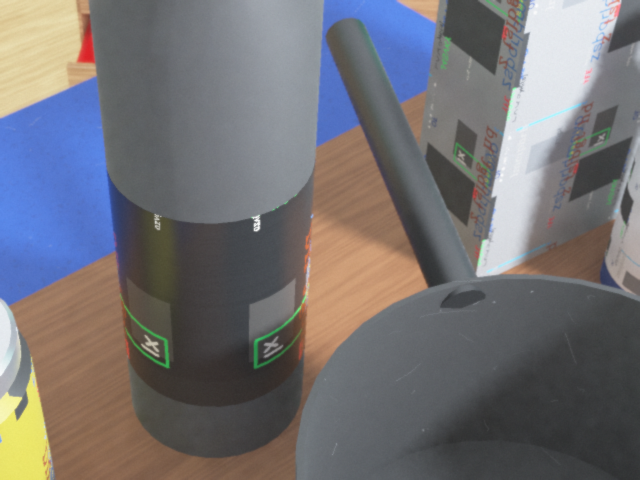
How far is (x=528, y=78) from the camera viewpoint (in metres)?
0.548

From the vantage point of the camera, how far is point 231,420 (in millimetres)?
528

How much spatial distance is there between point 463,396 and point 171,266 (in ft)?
0.527

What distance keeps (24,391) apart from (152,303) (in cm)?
7.4

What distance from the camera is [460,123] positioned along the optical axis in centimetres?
59.4

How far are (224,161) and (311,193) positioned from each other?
0.209ft

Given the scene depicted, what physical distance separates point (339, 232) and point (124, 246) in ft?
0.714

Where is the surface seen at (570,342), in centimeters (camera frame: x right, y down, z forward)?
(11.3, 4.6, 50.5)

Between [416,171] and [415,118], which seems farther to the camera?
[415,118]

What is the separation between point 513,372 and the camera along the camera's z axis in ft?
1.715

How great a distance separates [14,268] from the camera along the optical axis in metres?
0.638

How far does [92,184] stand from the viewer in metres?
0.694

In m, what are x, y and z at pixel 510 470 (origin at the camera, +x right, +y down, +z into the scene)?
(0.093, 0.112, 0.544)

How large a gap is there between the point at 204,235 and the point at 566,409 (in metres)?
0.203

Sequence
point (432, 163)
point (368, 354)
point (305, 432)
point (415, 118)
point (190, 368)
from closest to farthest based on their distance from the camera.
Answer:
point (305, 432), point (368, 354), point (190, 368), point (432, 163), point (415, 118)

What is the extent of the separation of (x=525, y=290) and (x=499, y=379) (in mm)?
58

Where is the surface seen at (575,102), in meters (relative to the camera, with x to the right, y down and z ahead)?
(0.134, -0.072, 0.585)

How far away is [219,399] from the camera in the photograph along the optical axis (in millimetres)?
515

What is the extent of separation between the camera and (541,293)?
1.602 ft

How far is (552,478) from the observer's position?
0.541m

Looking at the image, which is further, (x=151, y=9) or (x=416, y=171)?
(x=416, y=171)

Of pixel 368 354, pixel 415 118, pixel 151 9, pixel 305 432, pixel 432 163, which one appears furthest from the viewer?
pixel 415 118
